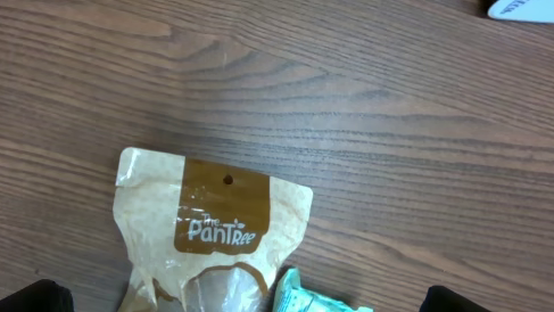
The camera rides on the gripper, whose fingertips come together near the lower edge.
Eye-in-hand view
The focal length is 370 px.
How far is the pantree pouch at pixel (x=212, y=218) laterally from where the fingertips are?
left by 0.020 m

Approach-axis distance from fingertips to the pantree pouch at pixel (x=212, y=218), please.
0.143 m

